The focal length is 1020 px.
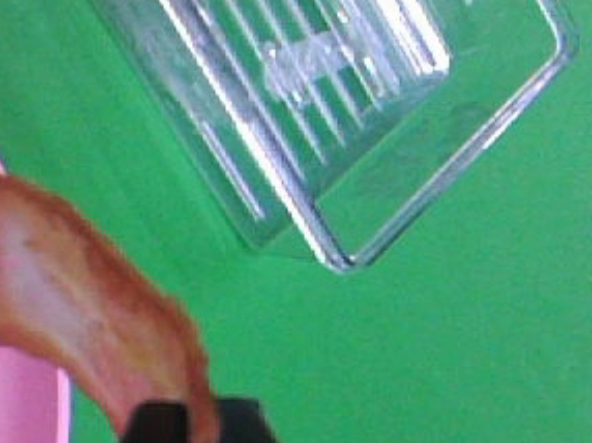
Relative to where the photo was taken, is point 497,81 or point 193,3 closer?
point 193,3

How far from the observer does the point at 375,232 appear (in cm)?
30.5

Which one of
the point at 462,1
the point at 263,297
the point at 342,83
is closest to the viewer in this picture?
the point at 263,297

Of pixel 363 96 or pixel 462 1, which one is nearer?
pixel 363 96

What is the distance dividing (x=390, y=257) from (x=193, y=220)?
0.083 meters

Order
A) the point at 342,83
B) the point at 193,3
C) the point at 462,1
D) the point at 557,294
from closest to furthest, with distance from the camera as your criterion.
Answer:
the point at 193,3
the point at 342,83
the point at 462,1
the point at 557,294

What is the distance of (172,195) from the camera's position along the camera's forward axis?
1.040 feet

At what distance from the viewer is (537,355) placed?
412 mm

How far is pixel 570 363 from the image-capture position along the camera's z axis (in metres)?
0.423

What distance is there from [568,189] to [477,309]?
7.2cm

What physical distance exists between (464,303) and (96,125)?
0.162 m

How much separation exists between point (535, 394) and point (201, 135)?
0.176m

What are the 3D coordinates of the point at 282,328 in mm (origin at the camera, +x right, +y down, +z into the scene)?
(-5, 35, 339)

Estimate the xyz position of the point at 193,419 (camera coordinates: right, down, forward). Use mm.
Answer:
(-11, 21, 111)

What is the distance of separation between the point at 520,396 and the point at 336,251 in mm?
148

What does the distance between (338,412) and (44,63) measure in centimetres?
15.3

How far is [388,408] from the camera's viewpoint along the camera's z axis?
0.364 metres

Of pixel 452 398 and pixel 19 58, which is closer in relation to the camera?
pixel 19 58

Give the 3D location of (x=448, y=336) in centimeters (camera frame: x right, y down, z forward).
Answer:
(5.5, 4.2, 38.4)

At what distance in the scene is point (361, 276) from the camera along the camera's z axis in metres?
0.361

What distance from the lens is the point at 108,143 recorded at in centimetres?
30.4

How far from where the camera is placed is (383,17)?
1.228ft

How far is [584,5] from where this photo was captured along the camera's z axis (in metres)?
0.446
